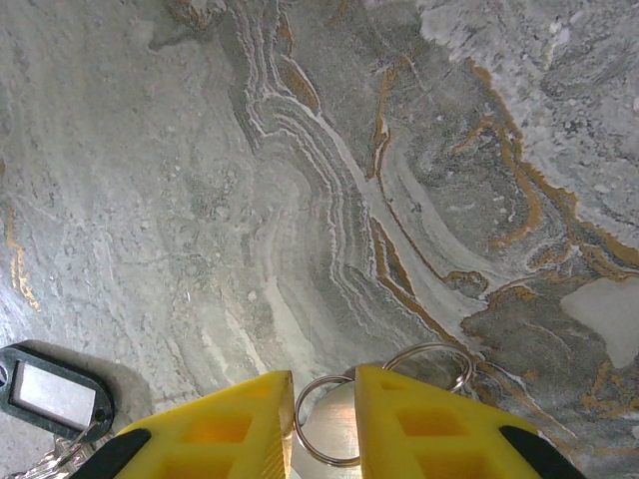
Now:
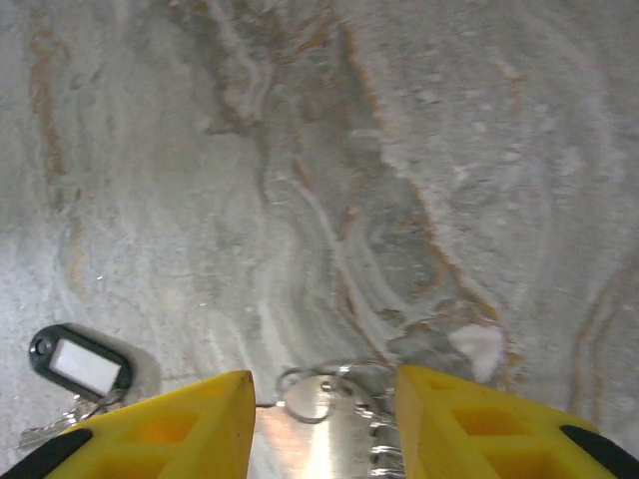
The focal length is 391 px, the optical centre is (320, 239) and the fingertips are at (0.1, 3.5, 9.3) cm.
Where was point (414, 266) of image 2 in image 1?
[494, 200]
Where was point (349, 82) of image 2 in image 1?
out of view
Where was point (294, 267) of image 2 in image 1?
[308, 227]
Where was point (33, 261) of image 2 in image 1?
out of view
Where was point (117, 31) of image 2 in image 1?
out of view
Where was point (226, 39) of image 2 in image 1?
out of view
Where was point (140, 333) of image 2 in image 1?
[116, 345]
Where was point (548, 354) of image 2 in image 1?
out of view
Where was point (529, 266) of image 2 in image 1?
out of view
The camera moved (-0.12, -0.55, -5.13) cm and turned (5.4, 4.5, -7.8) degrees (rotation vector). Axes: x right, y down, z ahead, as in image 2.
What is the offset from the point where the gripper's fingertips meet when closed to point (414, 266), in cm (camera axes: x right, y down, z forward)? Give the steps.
Match in image 1: (494, 200)
Lens distortion: small
With the camera's turn undone = (494, 200) rotated by (-5.4, -4.5, 7.8) degrees = (459, 259)
Parallax in x = 459 - 414 = 45 px
Pixels from centre = 459 - 320 = 139 px
Depth = (focal length · move right - pixels from centre · move ahead) / parallax = (391 · (-0.12) - 139 · (-5.13)) / 45 = (-46.92 - (-713.07)) / 45 = 666.15 / 45 = 14.8 cm
Right of the camera = (x - centre x) · depth / focal length = (414 - 320) · 14.8 / 391 = 3.6 cm
Down from the camera = (y - centre y) · depth / focal length = (266 - 239) · 14.8 / 391 = 1.0 cm
Offset = (right, down, depth) - fingertips = (3.6, 1.0, 14.8) - (0.1, 3.5, 9.3) = (3.5, -2.5, 5.5) cm
Is that point where the fingertips would close? no
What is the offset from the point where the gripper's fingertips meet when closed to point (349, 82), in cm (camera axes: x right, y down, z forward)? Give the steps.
Match in image 1: out of view, so can't triangulate
Estimated depth ≈ 15.0 cm
Right of the camera = (x - centre x) · depth / focal length = (349 - 320) · 15.0 / 391 = 1.1 cm
Down from the camera = (y - centre y) · depth / focal length = (82 - 239) · 15.0 / 391 = -6.0 cm
Offset = (right, down, depth) - fingertips = (1.1, -6.0, 15.0) - (0.1, 3.5, 9.3) = (1.0, -9.5, 5.7) cm
Is that point where the fingertips would close? no
